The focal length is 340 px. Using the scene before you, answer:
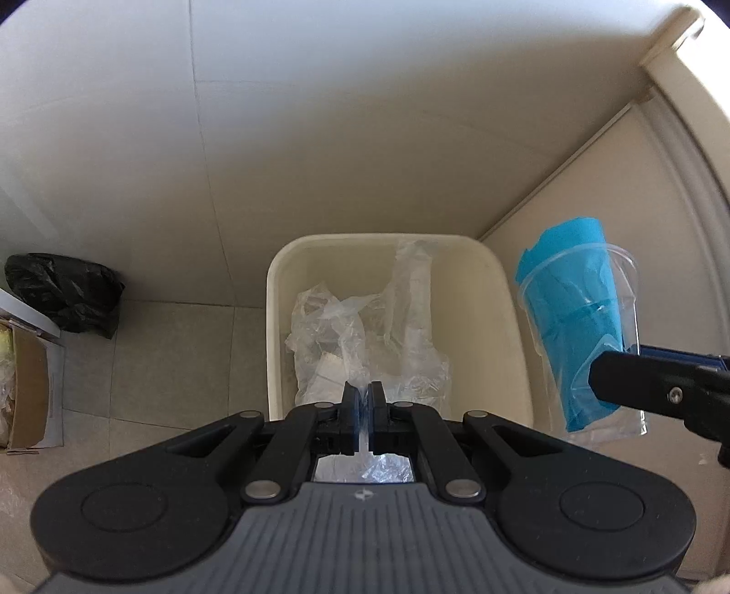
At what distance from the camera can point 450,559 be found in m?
0.041

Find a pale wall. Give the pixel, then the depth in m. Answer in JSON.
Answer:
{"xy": [320, 114], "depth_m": 0.232}

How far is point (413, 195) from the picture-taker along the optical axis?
335 mm

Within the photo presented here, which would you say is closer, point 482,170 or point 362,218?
point 482,170

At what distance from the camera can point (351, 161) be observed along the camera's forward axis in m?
0.287

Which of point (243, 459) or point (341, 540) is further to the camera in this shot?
point (243, 459)

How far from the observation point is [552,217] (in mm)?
294

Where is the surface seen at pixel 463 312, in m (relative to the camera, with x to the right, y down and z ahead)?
(0.106, 0.002, 0.345)

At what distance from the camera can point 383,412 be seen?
0.345ft

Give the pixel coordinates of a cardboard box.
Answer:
[28,393]

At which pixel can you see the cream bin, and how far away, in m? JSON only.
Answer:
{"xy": [511, 320], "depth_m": 0.279}

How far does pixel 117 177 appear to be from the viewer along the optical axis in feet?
0.873

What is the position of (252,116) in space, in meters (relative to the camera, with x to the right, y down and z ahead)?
(-0.086, -0.153, 0.228)

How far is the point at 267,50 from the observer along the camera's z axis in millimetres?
170

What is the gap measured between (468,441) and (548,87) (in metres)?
0.256

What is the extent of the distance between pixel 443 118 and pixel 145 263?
475 millimetres

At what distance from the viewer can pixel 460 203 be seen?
0.344 m

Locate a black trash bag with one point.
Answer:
[64,293]

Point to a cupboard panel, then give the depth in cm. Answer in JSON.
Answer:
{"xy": [607, 192], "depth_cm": 22.3}

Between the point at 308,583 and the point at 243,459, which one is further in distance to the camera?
the point at 243,459

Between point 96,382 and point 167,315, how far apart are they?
0.761 feet

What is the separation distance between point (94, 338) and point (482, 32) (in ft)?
2.720
